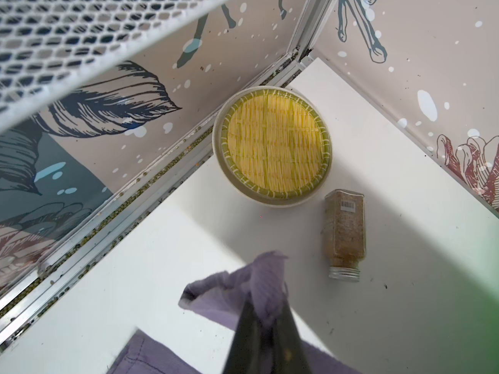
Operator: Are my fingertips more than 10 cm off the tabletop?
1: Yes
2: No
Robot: 1
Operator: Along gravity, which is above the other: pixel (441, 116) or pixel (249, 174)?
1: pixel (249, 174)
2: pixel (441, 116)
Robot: 2
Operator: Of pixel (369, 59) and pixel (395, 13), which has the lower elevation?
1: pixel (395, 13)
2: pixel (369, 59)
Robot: 2
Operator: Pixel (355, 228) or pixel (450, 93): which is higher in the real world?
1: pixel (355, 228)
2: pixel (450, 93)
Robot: 2
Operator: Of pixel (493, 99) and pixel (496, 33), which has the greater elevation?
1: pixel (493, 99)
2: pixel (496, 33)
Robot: 2
